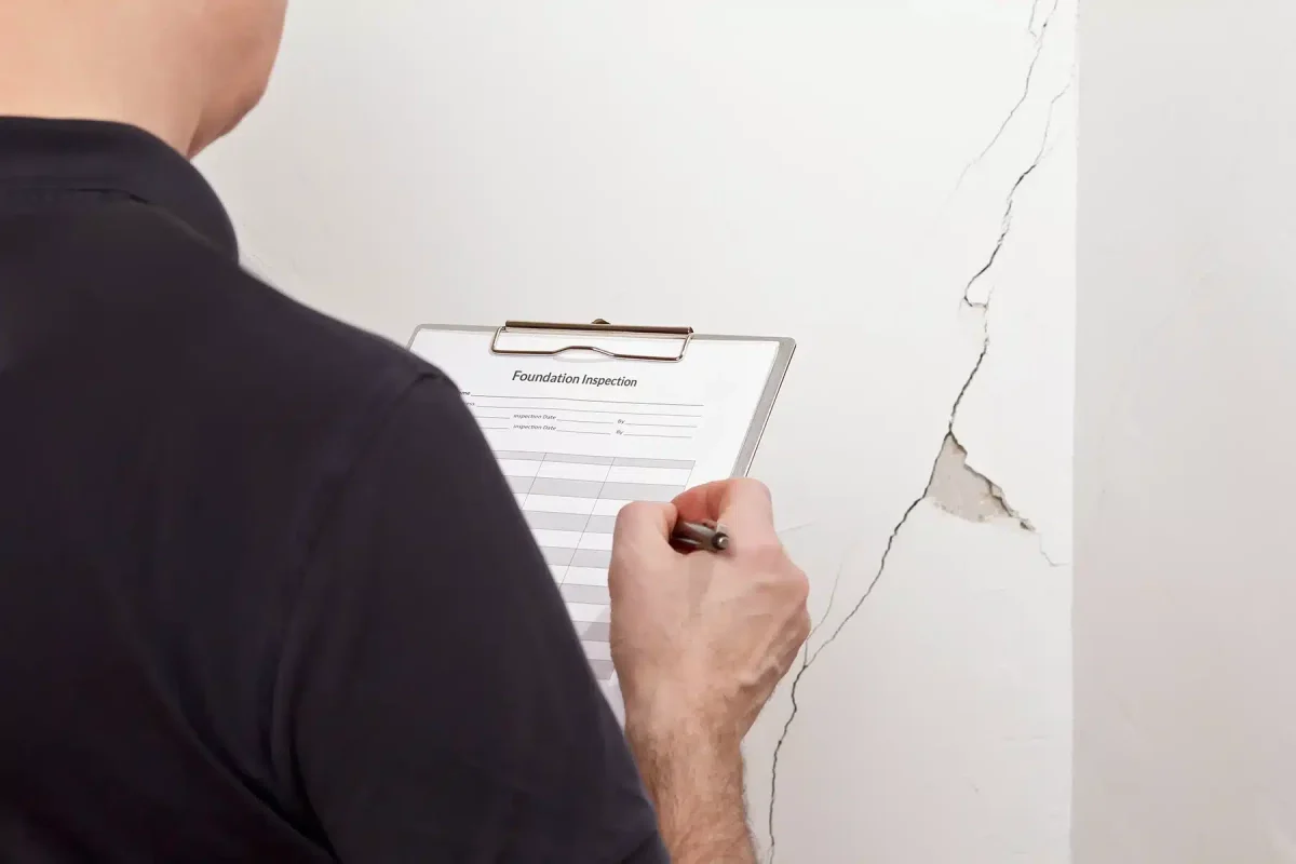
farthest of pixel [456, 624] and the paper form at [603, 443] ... paper form at [603, 443]
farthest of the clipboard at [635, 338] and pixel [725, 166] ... pixel [725, 166]
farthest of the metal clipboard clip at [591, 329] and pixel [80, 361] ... metal clipboard clip at [591, 329]
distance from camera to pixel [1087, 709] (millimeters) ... 1062
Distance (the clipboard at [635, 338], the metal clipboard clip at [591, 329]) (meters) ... 0.029
